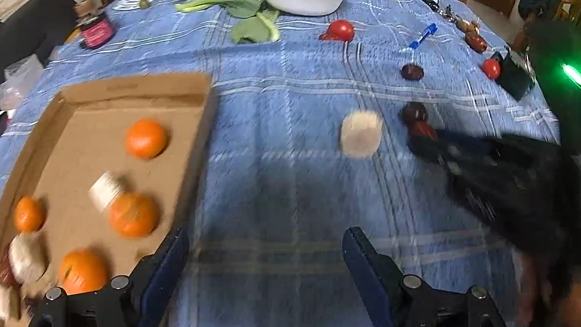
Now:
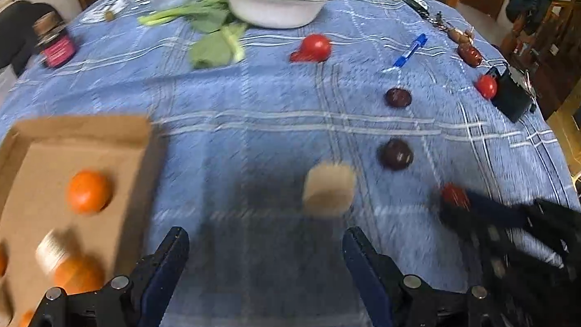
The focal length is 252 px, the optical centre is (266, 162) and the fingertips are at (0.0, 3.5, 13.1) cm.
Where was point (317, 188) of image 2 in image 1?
[350, 131]
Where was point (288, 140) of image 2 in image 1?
[323, 100]
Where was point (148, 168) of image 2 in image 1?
[207, 117]
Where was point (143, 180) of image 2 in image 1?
[203, 127]
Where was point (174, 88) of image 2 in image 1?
[220, 60]
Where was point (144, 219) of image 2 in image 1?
[201, 162]
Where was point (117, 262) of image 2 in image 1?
[179, 195]
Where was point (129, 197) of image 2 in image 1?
[193, 138]
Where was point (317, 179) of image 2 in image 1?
[350, 124]
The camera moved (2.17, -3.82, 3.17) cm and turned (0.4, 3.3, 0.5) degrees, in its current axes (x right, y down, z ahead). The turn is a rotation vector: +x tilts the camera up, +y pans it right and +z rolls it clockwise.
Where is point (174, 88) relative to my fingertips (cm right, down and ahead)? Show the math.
Match in image 1: (220, 60)
Lens distortion: too large to triangulate
Depth ≈ 22.2 cm
Right of the camera ≈ -8.7 cm
Down from the camera ≈ -7.0 cm
From the fingertips = (right, down, depth) - fingertips = (-8.7, -7.0, 22.2) - (0.0, 3.5, 13.1) = (-8.7, -10.5, 9.1) cm
Is that point where the fingertips would close? no
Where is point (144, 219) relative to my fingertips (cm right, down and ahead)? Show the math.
Match in image 1: (201, 162)
Lens distortion: too large to triangulate
Depth ≈ 15.1 cm
Right of the camera ≈ -8.1 cm
Down from the camera ≈ 3.8 cm
From the fingertips = (right, down, depth) - fingertips = (-8.1, 3.8, 15.1) - (0.0, 3.5, 13.1) = (-8.1, 0.3, 2.0) cm
Is that point where the fingertips would close? no
